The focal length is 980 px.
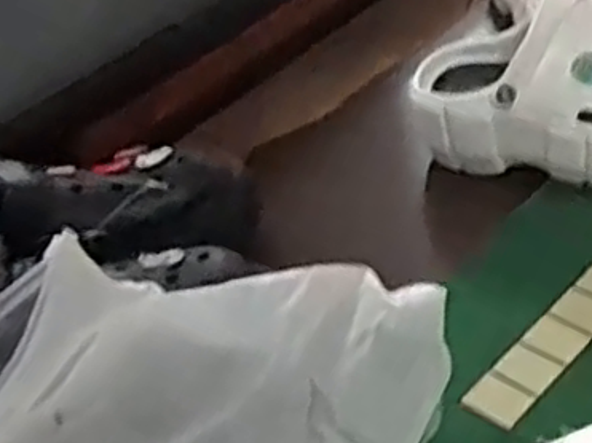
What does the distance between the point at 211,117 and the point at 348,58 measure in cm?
15.4

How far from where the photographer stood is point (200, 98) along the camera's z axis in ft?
3.006

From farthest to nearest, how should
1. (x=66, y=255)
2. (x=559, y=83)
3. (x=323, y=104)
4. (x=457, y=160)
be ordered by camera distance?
(x=323, y=104)
(x=457, y=160)
(x=559, y=83)
(x=66, y=255)

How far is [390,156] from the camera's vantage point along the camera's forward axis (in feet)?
2.808

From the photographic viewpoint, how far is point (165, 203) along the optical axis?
2.346ft

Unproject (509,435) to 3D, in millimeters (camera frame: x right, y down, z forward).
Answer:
(127, 129, 571)

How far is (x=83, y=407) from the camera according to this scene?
0.547m

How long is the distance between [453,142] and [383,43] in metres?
0.263

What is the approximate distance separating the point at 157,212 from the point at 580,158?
1.012 ft

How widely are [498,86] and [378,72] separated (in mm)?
269

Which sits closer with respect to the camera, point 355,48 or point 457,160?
point 457,160

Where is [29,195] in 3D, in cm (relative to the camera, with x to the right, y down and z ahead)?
(-16.5, -1.6, 65.4)

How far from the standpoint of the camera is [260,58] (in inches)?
37.41

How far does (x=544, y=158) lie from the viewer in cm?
72.4

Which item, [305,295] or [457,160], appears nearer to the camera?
[305,295]

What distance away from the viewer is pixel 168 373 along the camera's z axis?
550mm

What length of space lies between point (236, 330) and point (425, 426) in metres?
0.116

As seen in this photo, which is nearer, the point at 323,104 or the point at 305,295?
the point at 305,295

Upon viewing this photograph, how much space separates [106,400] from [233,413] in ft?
0.224

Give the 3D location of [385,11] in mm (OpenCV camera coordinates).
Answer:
(93, -216, 1014)

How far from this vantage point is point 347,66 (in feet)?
3.190

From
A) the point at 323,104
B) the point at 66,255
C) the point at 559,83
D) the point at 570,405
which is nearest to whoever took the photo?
the point at 66,255

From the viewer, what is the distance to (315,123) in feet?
2.948
